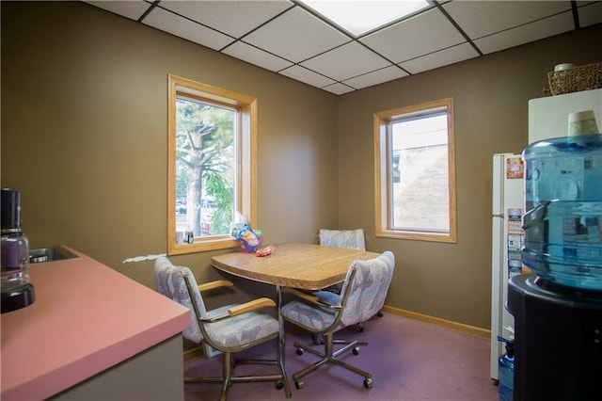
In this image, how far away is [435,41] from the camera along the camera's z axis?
2574 millimetres

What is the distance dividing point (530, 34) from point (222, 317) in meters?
3.18

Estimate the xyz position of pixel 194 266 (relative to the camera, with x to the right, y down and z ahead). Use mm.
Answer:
(-906, 563, 2582)

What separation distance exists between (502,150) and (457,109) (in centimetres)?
59

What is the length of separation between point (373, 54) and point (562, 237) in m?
2.34

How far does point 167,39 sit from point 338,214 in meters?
2.66

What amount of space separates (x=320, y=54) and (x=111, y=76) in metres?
1.71

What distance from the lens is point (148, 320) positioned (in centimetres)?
81

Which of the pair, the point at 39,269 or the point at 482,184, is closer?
the point at 39,269

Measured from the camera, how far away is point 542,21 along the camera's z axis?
228 cm

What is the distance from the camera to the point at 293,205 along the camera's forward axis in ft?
11.2

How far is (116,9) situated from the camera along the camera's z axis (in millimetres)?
2096

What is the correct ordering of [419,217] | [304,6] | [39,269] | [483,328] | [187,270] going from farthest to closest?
1. [419,217]
2. [483,328]
3. [304,6]
4. [187,270]
5. [39,269]

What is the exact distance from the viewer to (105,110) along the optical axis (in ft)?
6.97

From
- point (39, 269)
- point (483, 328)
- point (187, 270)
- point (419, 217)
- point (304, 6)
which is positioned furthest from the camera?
point (419, 217)

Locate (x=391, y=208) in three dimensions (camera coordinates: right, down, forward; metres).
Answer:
(1.10, 0.10, 3.70)

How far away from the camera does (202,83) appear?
2.64m

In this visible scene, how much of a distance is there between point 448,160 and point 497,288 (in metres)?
1.46

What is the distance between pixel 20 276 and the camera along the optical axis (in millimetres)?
1022

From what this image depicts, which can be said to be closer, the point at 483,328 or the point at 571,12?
the point at 571,12

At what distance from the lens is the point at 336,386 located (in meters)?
2.14

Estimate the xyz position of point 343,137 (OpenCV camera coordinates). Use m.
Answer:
(0.56, -0.81, 3.96)

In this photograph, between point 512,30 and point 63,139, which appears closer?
point 63,139
